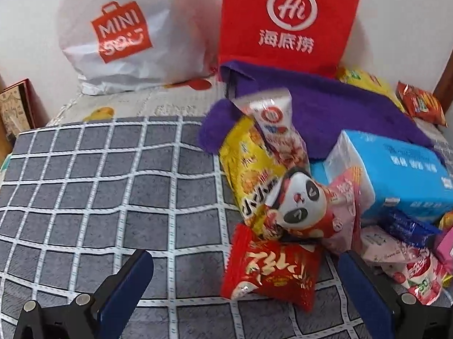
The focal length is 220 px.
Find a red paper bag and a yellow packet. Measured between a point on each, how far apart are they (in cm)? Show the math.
Red paper bag: pixel (289, 4), depth ≈ 26.4 cm
Yellow packet: pixel (253, 171), depth ≈ 16.7 cm
Difference in the image plane ≈ 29.2 cm
Depth difference = 26.4 - 16.7 = 9.7 cm
Straight-line distance = √(difference in the image plane² + depth difference²) = √(29.2² + 9.7²) = 30.8 cm
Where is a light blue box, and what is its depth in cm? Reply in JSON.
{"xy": [406, 177], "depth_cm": 16.4}
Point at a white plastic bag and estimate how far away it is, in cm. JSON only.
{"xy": [128, 32], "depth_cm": 23.7}
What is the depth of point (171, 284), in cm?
14.0
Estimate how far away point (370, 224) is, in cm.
17.7
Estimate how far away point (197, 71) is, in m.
0.348
